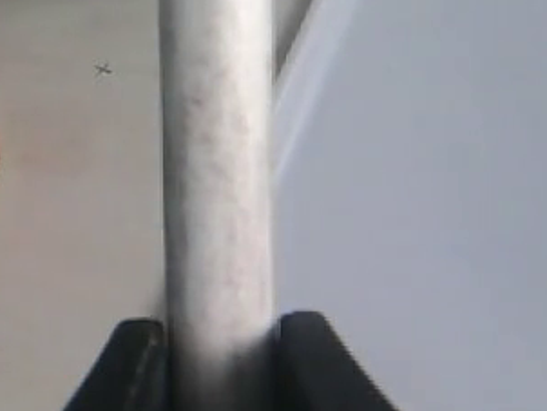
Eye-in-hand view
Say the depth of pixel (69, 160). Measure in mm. Somewhere near 416 mm.
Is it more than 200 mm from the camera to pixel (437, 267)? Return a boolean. True
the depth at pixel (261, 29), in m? Estimated at 0.100 m.
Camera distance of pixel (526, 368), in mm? The depth is 344 mm.
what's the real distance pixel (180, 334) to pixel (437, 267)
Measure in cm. About 26.8 cm.
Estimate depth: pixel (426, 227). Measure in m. Depth: 0.372 m.
